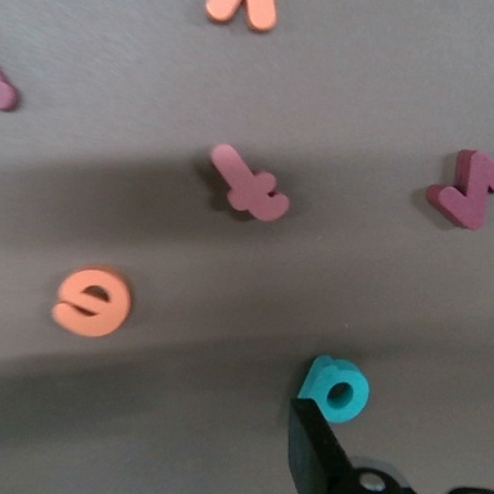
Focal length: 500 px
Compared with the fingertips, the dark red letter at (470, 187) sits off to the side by 11.8 cm right.
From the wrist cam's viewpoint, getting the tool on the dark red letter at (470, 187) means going up.
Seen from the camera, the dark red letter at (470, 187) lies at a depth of 17.9 cm.
